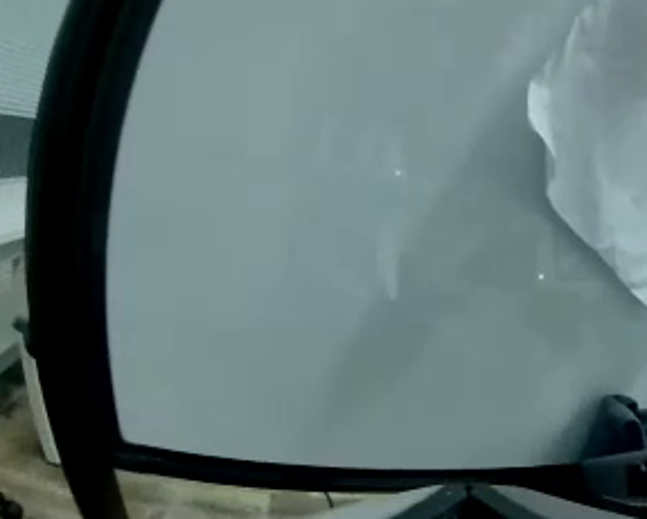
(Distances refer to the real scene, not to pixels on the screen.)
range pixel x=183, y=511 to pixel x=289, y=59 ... 124.6 centimeters.
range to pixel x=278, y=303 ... 16.6 centimeters.
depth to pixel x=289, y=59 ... 14.6 centimeters.
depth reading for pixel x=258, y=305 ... 16.7 centimeters.
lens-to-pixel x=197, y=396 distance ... 17.7 centimeters.
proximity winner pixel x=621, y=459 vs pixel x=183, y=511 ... Pixel x=621, y=459.
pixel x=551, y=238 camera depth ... 15.4 centimeters.
